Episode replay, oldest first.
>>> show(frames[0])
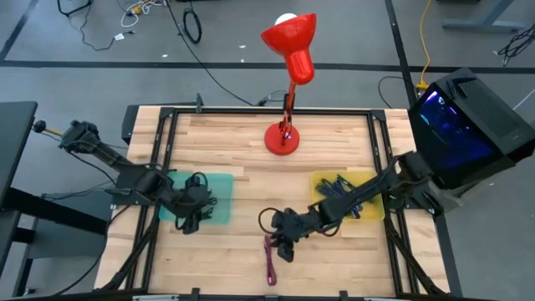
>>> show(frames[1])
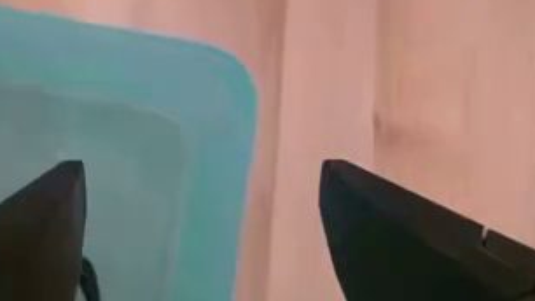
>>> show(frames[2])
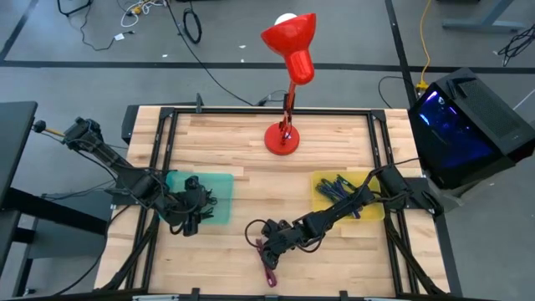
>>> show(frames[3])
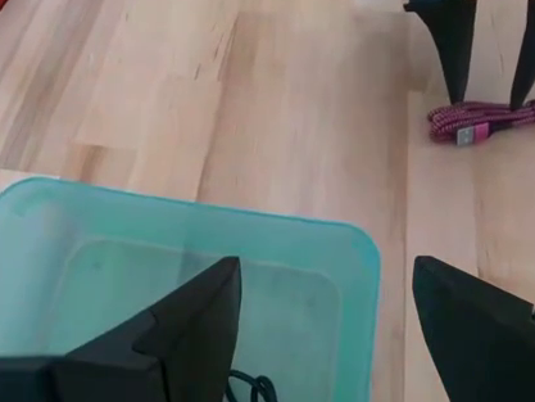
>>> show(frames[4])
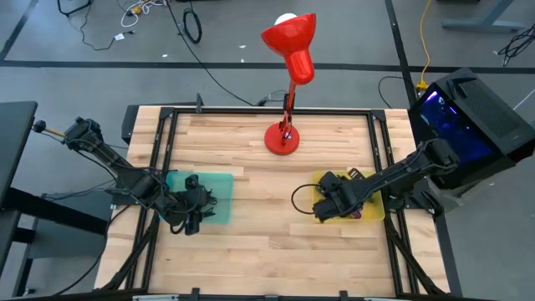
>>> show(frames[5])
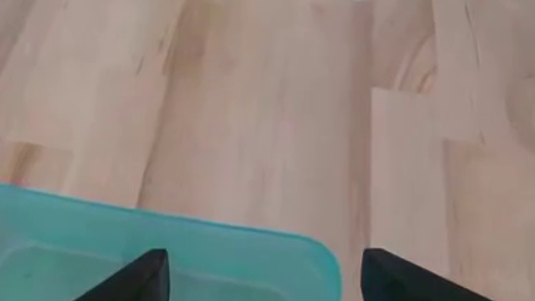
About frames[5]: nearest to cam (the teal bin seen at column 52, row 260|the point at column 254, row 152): the teal bin seen at column 52, row 260
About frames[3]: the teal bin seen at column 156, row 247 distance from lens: 26.4 centimetres
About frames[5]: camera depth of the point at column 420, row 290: 8.3 centimetres
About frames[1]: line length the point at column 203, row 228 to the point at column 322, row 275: 5.6 centimetres
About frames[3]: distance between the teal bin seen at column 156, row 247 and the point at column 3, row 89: 17.3 centimetres
